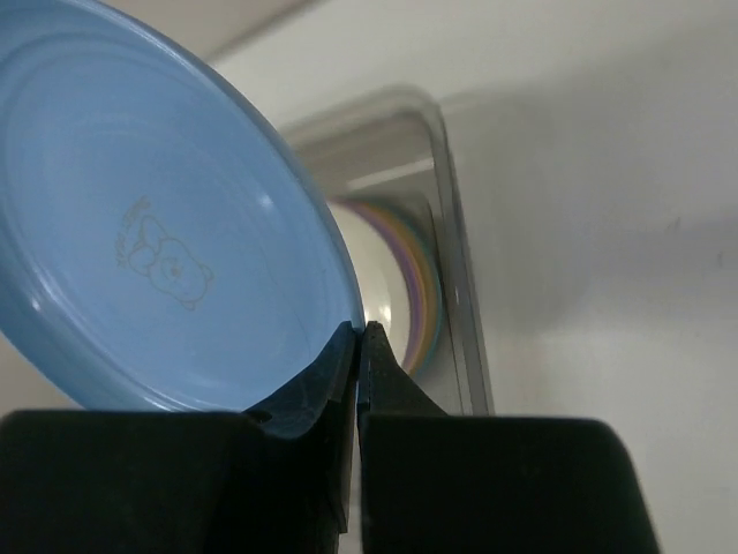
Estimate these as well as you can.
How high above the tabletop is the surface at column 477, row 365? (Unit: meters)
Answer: 0.00
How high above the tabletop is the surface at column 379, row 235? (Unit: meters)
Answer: 0.06
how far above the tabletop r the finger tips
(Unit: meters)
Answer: 0.27
